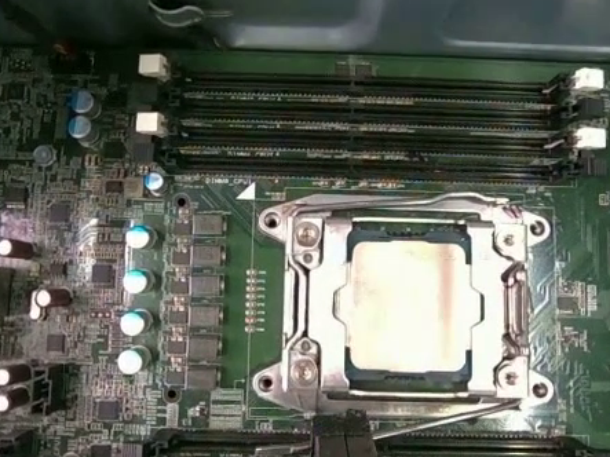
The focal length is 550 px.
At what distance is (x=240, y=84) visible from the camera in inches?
7.59

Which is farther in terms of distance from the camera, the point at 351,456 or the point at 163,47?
the point at 163,47

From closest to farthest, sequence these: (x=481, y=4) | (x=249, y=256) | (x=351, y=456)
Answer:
(x=351, y=456), (x=481, y=4), (x=249, y=256)

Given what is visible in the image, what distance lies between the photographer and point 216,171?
190 mm

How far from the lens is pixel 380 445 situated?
0.181 metres

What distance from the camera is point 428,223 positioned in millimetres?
190

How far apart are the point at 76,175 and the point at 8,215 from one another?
2.7 centimetres

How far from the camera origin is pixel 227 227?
0.630 ft

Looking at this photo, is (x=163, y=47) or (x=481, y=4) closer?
(x=481, y=4)

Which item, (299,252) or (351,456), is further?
(299,252)

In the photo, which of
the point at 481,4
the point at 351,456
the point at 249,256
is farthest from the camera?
the point at 249,256

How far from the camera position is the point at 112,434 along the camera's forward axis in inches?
7.25

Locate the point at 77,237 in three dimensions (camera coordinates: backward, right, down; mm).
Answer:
(-191, -79, 3)

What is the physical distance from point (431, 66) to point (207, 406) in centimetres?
14.4

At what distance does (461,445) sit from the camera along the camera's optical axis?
7.19 inches

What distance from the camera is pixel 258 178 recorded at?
194 mm

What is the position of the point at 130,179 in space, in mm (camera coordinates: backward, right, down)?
(-191, -61, -17)

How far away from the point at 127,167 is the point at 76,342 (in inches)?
2.48

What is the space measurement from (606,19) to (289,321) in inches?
5.61

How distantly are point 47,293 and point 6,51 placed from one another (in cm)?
9.2

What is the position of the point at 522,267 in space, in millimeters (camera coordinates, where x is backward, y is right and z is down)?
(-186, 74, 13)

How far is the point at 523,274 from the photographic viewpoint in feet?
0.607

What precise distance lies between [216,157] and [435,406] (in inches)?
4.47
